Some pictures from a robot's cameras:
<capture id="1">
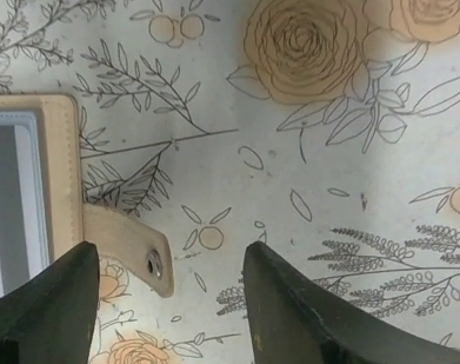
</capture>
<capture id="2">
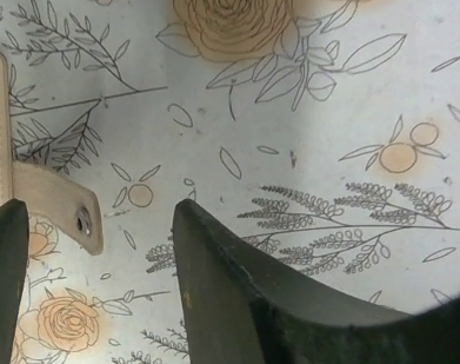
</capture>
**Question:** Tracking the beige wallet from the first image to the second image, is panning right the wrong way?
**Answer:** Yes

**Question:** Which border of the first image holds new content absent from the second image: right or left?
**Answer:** Left

